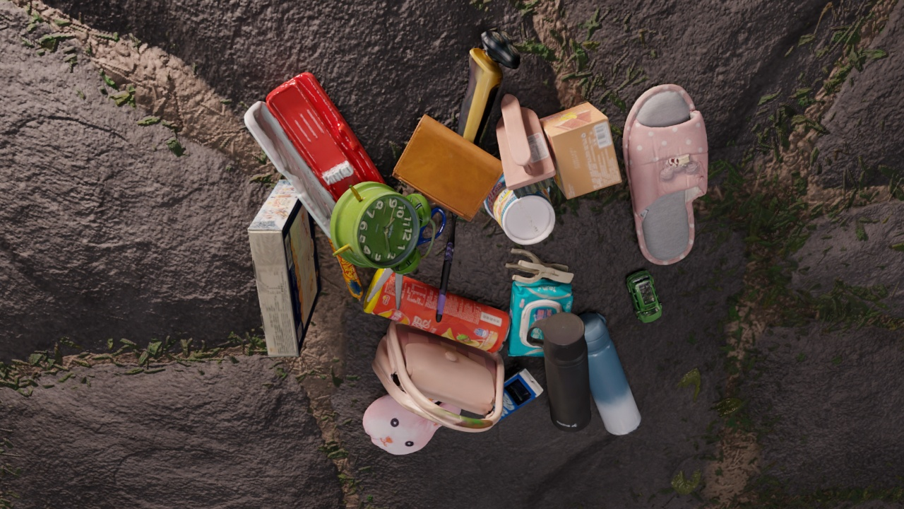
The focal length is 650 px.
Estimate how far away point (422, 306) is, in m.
0.946
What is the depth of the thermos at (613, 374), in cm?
106.0
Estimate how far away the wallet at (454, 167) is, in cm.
88.9
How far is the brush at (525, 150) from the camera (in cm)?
84.2
